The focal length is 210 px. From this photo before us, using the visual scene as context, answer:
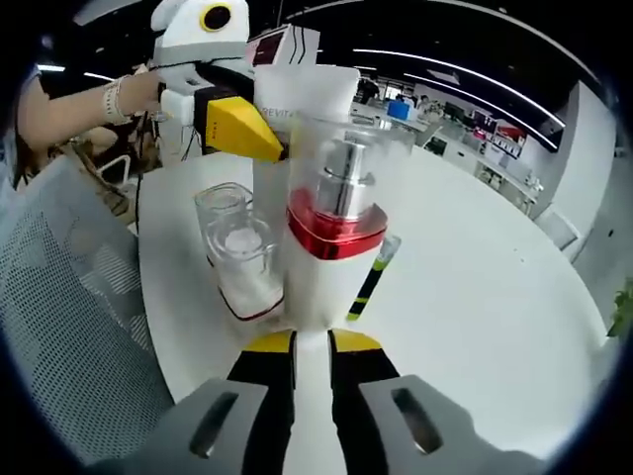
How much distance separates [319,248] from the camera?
0.07m

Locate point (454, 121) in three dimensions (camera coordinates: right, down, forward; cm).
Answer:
(312.7, -261.1, 333.1)

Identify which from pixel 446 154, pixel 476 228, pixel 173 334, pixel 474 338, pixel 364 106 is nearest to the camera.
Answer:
pixel 173 334

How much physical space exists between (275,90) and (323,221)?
0.225 ft

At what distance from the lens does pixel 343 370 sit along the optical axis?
0.232 ft

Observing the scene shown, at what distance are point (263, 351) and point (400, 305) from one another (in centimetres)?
16.3

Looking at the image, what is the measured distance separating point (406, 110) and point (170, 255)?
9.891 ft

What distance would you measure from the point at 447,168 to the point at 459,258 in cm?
63.0

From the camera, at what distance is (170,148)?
107.7 centimetres

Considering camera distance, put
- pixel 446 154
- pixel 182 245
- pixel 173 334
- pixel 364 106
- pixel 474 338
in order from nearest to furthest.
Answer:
1. pixel 173 334
2. pixel 474 338
3. pixel 182 245
4. pixel 446 154
5. pixel 364 106

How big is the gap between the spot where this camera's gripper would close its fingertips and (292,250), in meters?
0.07

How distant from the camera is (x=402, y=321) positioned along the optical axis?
0.18 m

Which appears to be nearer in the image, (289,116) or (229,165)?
(289,116)

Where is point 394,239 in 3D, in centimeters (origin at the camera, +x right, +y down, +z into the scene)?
(11.3, 0.3, 28.2)

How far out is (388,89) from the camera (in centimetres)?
418.4

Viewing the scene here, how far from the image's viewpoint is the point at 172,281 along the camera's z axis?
181 millimetres

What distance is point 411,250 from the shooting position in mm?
270

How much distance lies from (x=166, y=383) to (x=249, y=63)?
279mm

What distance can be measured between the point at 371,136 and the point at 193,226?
0.869ft

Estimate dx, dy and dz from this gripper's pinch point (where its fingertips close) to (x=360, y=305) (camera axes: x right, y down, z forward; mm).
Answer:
(34, 10, 65)

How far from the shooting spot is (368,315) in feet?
0.61

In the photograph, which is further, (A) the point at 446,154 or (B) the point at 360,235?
(A) the point at 446,154

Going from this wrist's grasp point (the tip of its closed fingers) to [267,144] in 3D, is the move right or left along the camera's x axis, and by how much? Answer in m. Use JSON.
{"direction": "left", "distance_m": 0.033}

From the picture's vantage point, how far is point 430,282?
22.8 centimetres

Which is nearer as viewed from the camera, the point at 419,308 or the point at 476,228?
the point at 419,308

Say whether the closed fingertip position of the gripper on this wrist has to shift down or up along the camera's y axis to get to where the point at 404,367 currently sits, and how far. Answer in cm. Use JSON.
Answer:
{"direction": "down", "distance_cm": 5.9}

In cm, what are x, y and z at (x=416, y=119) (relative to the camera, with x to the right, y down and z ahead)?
(161.1, -186.9, 260.6)
